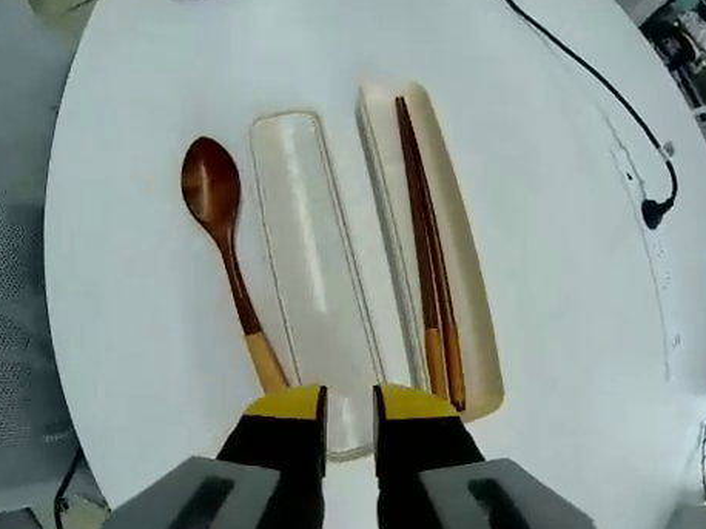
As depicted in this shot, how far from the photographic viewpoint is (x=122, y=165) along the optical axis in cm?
19.7

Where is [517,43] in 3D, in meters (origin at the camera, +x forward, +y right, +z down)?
(0.290, 0.203, -0.261)

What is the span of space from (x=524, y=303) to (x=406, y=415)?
179mm

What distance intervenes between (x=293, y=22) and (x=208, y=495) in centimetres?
34.0

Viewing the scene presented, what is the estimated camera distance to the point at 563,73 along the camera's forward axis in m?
0.296

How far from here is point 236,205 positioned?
7.79 inches

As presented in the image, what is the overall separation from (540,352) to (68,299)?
363mm

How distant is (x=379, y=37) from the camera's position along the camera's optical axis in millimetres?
254

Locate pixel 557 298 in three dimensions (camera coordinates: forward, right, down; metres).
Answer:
(0.232, 0.169, 0.031)

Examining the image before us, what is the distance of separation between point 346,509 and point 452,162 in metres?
0.250

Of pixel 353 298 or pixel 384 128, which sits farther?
pixel 384 128

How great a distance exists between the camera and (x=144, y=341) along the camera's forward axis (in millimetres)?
180

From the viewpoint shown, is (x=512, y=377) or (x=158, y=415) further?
(x=512, y=377)

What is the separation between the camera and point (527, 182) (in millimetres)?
248

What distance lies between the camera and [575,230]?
0.248 meters

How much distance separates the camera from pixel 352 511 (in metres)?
0.180

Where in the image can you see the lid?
[315, 258]
